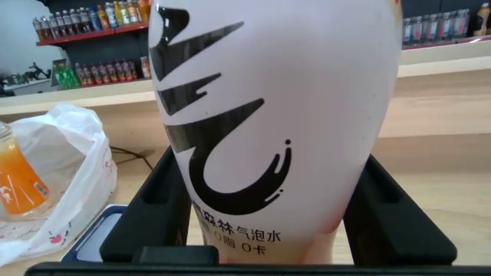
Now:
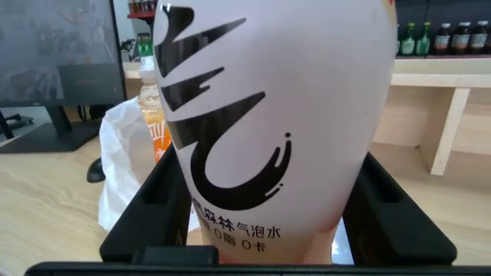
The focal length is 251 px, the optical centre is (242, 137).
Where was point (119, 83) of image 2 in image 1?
out of view
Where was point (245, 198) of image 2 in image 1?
on the gripper
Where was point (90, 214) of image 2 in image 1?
out of view
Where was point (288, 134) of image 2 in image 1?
moved
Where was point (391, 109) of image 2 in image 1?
hidden
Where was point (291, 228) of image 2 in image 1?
moved
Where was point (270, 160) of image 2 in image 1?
moved
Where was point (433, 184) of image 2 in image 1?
hidden
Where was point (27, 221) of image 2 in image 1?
out of view
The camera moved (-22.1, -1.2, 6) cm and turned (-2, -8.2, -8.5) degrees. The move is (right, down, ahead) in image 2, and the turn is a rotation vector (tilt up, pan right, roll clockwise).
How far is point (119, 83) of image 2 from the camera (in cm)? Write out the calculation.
Same point in image 1: out of view, so can't triangulate
Depth by eye ≈ 62.6 cm
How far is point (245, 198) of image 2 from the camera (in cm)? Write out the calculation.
Same point in image 1: it moves with the camera, so can't triangulate
Depth by eye ≈ 7.2 cm
